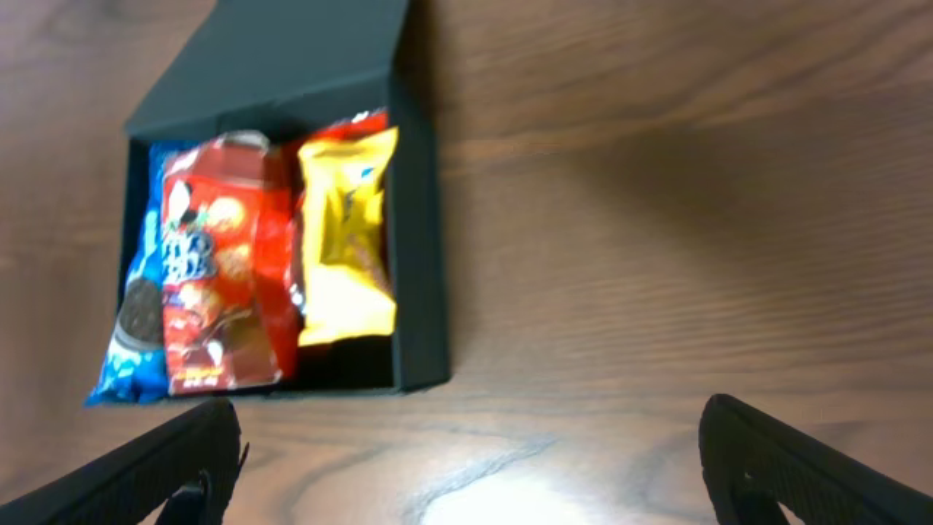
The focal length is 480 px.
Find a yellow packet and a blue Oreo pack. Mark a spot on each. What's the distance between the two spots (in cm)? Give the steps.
Yellow packet: at (347, 293), depth ≈ 24.0 cm
Blue Oreo pack: at (134, 376), depth ≈ 26.9 cm
Offset across the image ≈ 13.9 cm
Depth offset = 26.9 - 24.0 = 2.9 cm
Total distance = √(offset across the image² + depth offset²) = √(13.9² + 2.9²) = 14.2 cm
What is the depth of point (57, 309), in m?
0.419
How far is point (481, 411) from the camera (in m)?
0.301
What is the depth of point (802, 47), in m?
0.282
